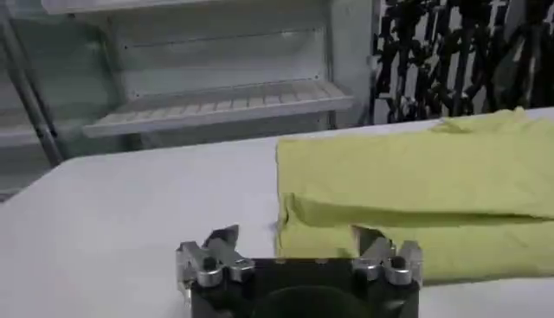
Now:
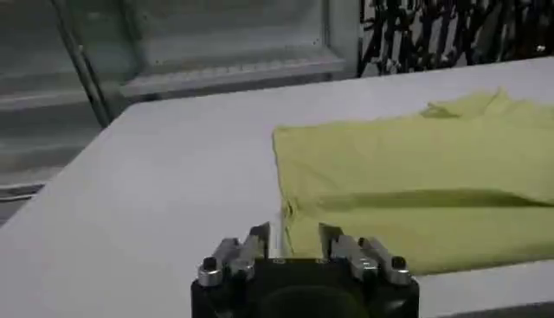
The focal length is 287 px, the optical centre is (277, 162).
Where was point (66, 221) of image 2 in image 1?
out of view
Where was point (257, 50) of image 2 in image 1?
[252, 84]
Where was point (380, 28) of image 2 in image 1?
[390, 62]
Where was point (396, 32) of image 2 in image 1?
[412, 66]
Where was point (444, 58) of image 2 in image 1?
[464, 95]
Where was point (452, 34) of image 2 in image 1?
[470, 69]
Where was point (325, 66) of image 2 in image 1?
[329, 104]
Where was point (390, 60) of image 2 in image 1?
[403, 96]
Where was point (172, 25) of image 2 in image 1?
[157, 57]
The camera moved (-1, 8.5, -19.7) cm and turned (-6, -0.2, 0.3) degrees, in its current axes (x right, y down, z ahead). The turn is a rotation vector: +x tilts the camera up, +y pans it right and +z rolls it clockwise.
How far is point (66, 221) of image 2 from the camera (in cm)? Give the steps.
Match in image 1: out of view, so can't triangulate
Depth by eye ≈ 34.5 cm
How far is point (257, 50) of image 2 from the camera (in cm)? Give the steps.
Match in image 1: (252, 84)
Lens distortion: small
With the camera's turn undone = (252, 84) rotated by (6, 0.2, -0.3) degrees = (252, 51)
Shift in x = 252 - 257 = -5 px, too small to triangulate
Depth by eye ≈ 143.4 cm
